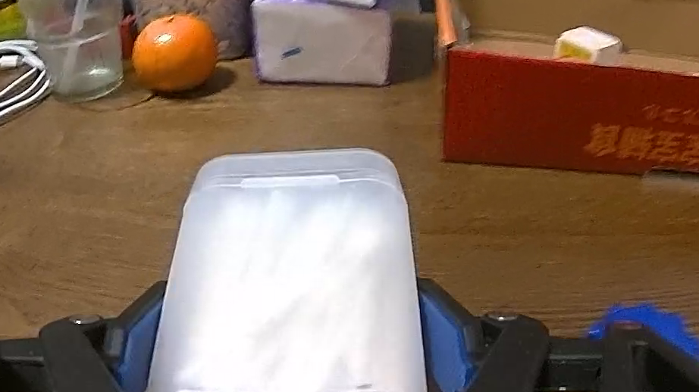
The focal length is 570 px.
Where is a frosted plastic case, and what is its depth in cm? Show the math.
Pixel: (290, 291)
Edge pixels: (164, 302), (416, 297)
Apparent size = √((416 − 164)² + (302 − 297)²) = 252 px
Real size ≈ 5.6 cm
Depth = focal length × real size ÷ apparent size = 570 × 5.6 ÷ 252 = 12.7 cm
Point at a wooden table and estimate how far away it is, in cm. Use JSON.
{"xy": [70, 207], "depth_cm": 29.9}
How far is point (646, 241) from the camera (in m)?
0.25
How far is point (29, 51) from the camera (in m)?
0.48
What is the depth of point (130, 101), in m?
0.41
